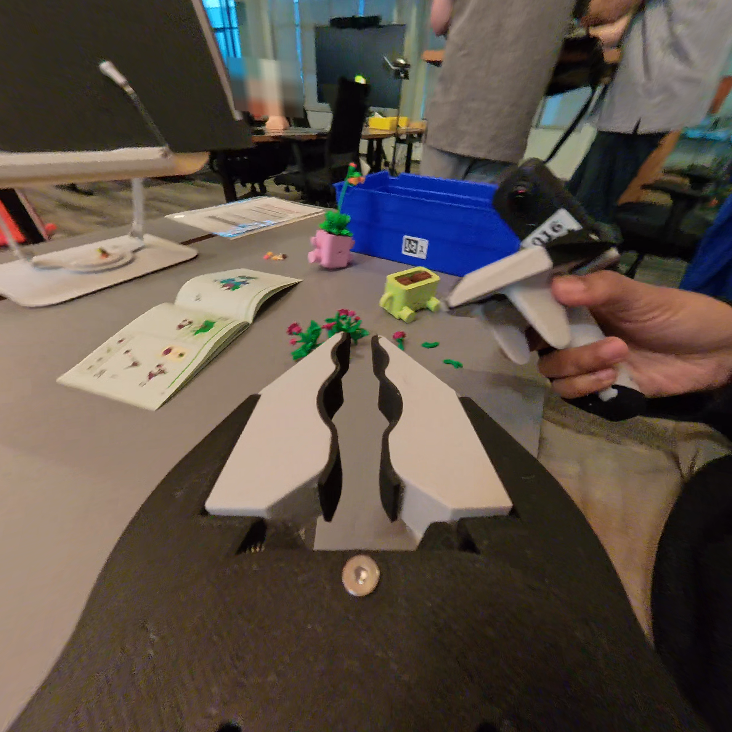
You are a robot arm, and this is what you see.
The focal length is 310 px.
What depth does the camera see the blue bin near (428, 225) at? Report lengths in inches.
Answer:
18.1 in
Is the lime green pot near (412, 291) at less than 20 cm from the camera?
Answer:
no
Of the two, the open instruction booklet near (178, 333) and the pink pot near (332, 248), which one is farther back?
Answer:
the pink pot
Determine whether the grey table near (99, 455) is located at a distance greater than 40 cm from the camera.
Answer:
no
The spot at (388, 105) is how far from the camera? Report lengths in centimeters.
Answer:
491.8 cm
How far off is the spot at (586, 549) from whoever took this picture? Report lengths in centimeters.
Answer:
5.8 cm
